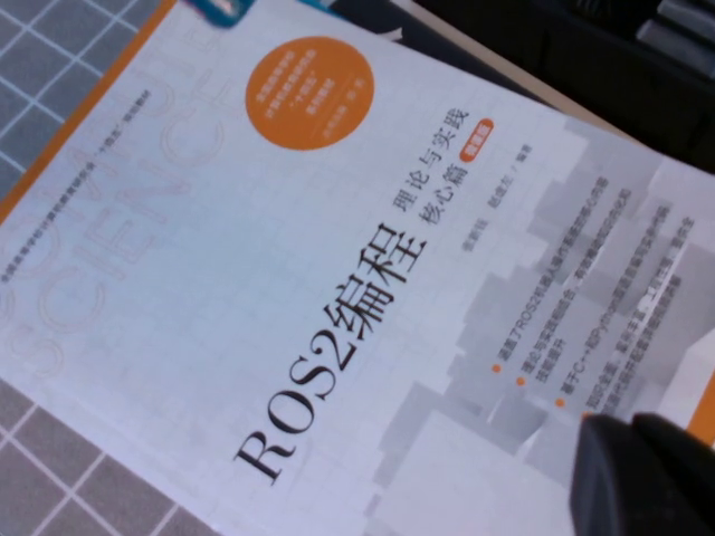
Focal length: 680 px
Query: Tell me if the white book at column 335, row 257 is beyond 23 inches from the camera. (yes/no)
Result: no
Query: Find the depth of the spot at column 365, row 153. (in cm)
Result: 25 centimetres
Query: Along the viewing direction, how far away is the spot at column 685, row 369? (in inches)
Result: 8 inches
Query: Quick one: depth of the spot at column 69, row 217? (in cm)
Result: 26 centimetres
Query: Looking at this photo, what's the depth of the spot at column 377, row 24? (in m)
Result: 0.31 metres
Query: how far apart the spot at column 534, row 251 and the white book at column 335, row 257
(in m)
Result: 0.07 metres
